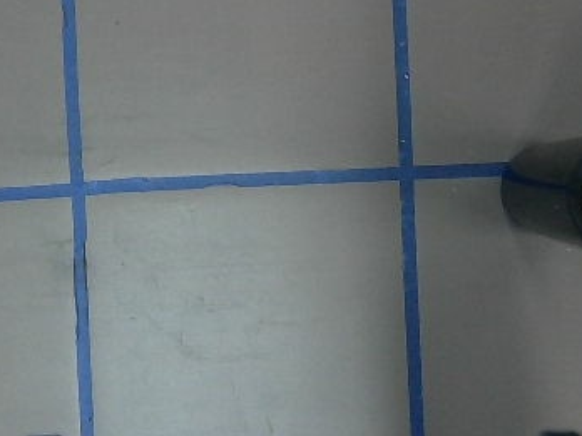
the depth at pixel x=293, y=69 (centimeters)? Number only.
56.2
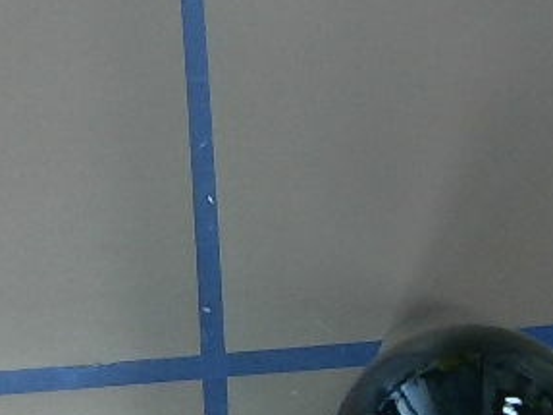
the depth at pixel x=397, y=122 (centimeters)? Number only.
37.8
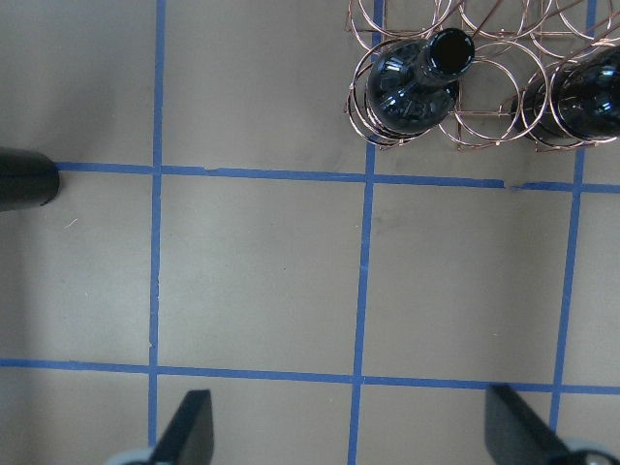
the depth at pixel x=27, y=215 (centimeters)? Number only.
52.8
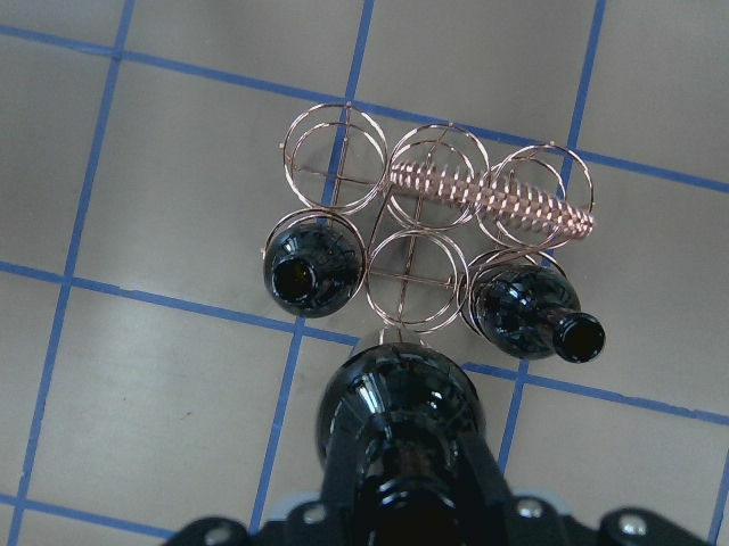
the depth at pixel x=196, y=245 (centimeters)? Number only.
54.9
